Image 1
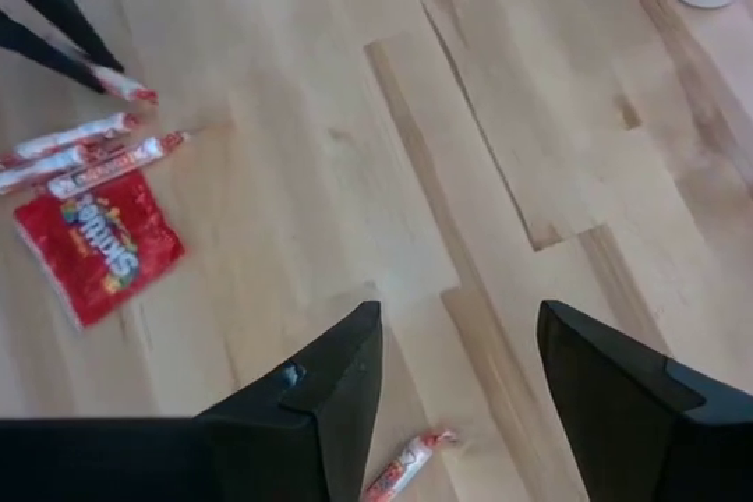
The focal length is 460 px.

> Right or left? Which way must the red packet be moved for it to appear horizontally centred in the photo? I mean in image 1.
right
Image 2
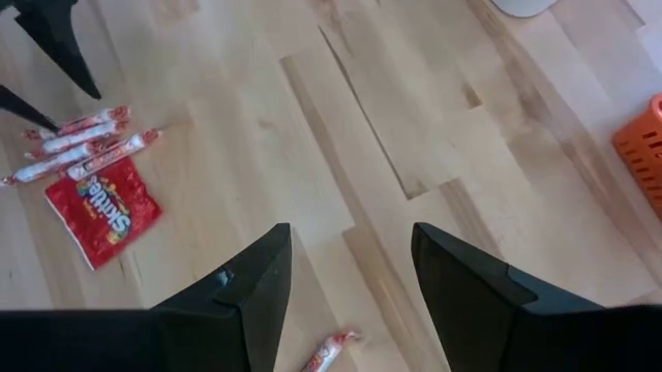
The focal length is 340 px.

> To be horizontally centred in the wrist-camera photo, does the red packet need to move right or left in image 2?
right
